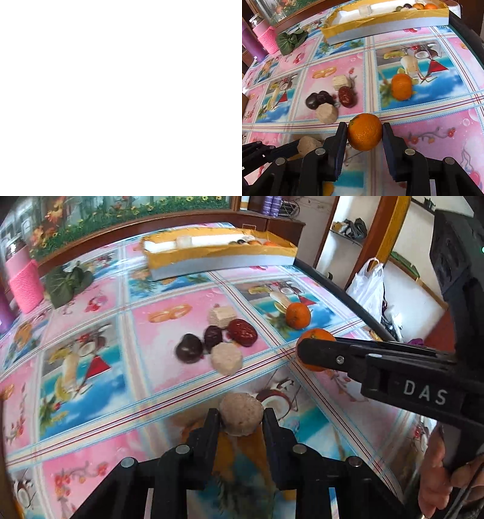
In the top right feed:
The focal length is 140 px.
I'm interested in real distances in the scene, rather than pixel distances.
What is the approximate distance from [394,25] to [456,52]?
0.447 feet

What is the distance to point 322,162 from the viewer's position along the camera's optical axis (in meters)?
0.075

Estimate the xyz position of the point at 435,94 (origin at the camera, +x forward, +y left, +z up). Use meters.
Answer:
(0.156, -0.093, 0.003)

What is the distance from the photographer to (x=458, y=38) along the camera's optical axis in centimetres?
19.5

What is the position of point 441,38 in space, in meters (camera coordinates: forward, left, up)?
(0.207, -0.151, 0.112)

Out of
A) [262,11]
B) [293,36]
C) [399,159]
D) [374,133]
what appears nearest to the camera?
[399,159]

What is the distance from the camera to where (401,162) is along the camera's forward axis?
74mm

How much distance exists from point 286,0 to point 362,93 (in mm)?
1421

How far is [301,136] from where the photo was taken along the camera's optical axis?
7.21 inches

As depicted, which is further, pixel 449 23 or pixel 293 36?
pixel 293 36

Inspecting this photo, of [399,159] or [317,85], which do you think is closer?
[399,159]

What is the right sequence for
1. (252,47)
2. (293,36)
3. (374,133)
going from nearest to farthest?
1. (374,133)
2. (293,36)
3. (252,47)

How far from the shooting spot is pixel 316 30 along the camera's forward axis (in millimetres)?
409

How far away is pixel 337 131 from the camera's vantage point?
0.342 feet

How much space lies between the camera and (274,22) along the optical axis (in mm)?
1107

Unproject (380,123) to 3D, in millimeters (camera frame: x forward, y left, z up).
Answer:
(117, -15, -23)

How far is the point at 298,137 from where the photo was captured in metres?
0.183

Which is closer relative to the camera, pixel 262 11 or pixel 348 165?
pixel 348 165

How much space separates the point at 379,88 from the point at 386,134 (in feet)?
0.317

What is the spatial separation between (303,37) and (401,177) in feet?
1.534

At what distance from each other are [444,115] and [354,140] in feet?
0.355

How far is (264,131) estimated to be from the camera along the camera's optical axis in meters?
0.215

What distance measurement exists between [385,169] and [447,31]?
27.5 cm
